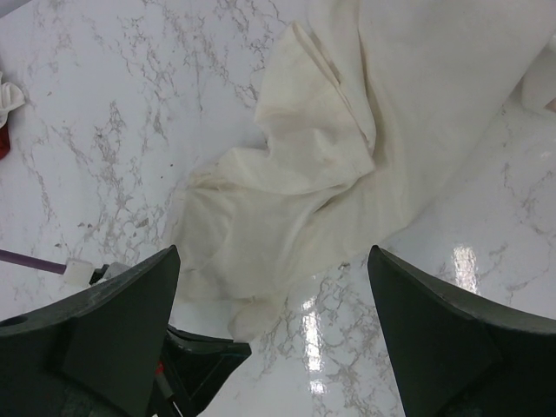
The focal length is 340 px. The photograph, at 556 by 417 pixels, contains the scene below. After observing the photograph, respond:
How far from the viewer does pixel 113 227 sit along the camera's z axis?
489 millimetres

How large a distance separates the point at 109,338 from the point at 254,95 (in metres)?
0.352

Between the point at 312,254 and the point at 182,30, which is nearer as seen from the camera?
the point at 312,254

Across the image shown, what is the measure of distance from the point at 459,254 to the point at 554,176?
98 millimetres

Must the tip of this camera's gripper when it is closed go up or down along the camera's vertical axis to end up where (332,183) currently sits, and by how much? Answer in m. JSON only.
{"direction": "up", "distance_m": 0.047}

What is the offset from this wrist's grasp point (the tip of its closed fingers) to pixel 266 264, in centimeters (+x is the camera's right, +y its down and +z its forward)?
(-1.0, 4.2, 23.9)

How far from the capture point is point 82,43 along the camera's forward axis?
52.0cm

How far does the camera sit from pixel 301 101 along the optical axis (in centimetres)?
36.5

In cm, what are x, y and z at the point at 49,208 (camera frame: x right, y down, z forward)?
(-37.0, -0.1, 54.9)

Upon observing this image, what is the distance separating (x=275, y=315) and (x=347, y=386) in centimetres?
10.3

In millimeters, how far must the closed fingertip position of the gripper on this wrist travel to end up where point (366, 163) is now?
217

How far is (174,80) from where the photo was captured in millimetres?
445

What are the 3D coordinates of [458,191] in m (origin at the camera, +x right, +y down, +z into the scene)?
(0.166, -0.016, 0.309)

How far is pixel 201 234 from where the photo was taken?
422 mm

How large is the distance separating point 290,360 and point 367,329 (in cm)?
9.6

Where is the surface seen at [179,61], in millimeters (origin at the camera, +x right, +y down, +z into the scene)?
(-127, -194, 442)

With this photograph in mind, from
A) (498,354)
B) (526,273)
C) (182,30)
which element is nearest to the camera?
(498,354)

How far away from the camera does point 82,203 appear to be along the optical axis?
1.694 ft

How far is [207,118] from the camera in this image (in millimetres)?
423

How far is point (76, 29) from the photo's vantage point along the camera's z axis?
0.526m

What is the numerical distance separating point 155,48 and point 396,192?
0.370 meters

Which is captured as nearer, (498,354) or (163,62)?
(498,354)

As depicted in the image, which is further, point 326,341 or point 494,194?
point 326,341

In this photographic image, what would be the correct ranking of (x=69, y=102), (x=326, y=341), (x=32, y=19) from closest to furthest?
1. (x=326, y=341)
2. (x=69, y=102)
3. (x=32, y=19)

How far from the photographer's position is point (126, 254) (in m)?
0.478

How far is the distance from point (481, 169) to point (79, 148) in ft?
1.768

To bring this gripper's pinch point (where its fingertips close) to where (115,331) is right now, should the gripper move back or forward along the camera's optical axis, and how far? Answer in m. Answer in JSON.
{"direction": "back", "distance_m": 0.057}
